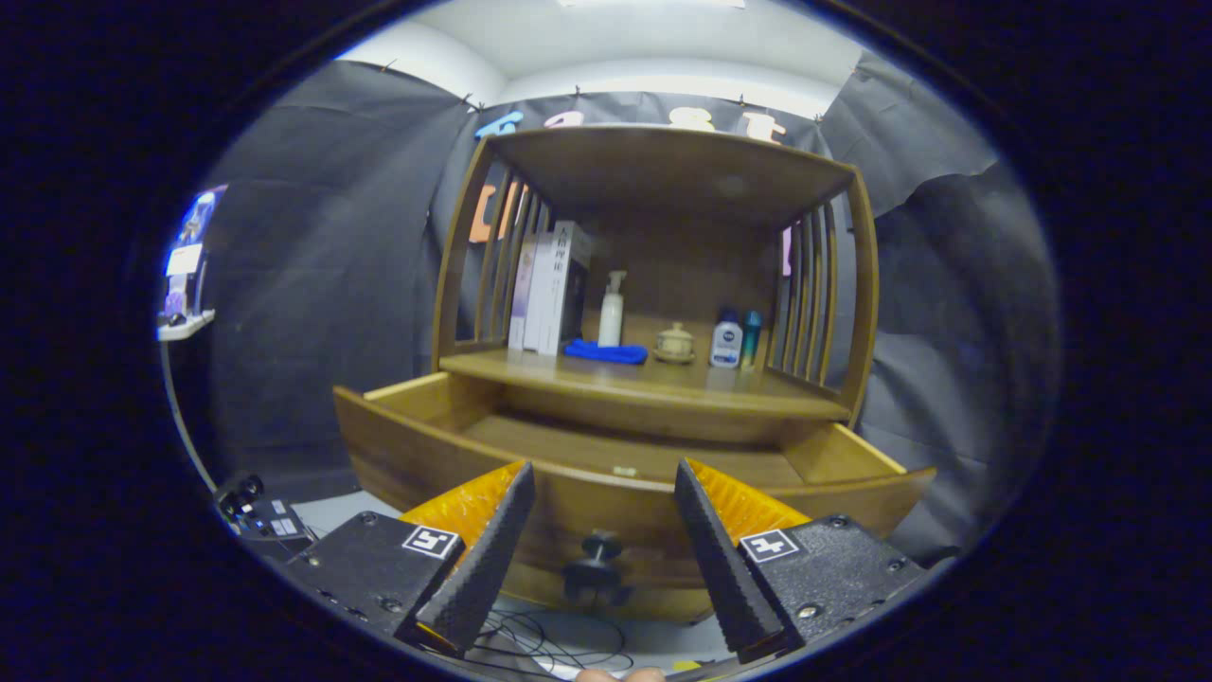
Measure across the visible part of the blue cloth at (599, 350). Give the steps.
Actual size ~ 14.0 cm
Edges: (566, 347), (646, 356)
Size in pixels = sqrt((646 - 566)**2 + (356 - 347)**2) = 81 px
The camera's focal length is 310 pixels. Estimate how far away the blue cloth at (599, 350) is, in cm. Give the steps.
Depth = focal length * actual size / size in pixels = 310 * 14.0 / 81 = 53.6 cm
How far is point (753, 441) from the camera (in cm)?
43.0
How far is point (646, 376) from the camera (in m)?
0.421
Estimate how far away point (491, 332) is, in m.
0.500
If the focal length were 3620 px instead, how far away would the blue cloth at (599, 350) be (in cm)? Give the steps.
Depth = focal length * actual size / size in pixels = 3620 * 14.0 / 81 = 625.7 cm
